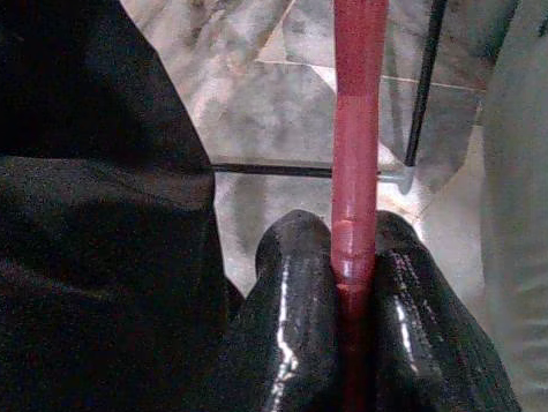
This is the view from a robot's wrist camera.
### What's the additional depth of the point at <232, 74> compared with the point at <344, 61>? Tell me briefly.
The point at <232, 74> is farther from the camera than the point at <344, 61> by 89.2 centimeters.

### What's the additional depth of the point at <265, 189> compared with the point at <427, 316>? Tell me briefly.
The point at <265, 189> is farther from the camera than the point at <427, 316> by 78.9 centimeters.

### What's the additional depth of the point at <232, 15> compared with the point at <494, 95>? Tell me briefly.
The point at <232, 15> is farther from the camera than the point at <494, 95> by 47.7 centimeters.

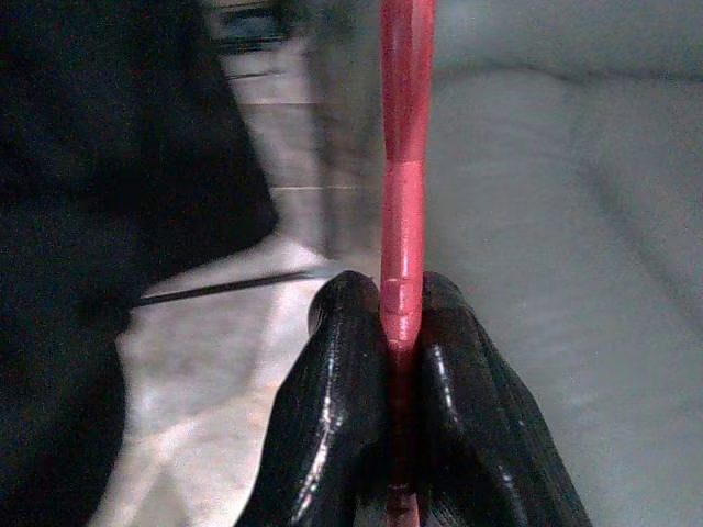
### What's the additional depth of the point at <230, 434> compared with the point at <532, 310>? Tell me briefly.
The point at <230, 434> is farther from the camera than the point at <532, 310> by 30.9 centimeters.

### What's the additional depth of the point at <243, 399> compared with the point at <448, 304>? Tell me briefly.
The point at <243, 399> is farther from the camera than the point at <448, 304> by 67.3 centimeters.

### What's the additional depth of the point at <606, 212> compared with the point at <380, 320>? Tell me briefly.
The point at <606, 212> is farther from the camera than the point at <380, 320> by 40.5 centimeters.

